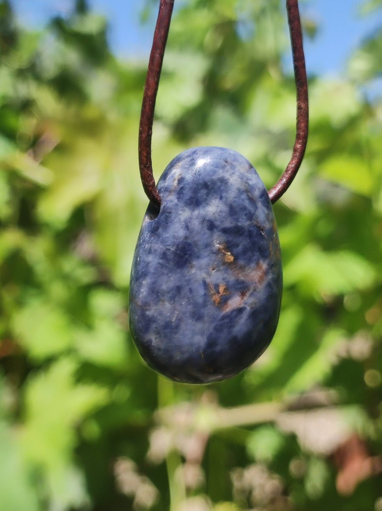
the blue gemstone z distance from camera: 4.3in
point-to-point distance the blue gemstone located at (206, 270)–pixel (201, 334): 0.4in
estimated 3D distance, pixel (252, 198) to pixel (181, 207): 0.4in
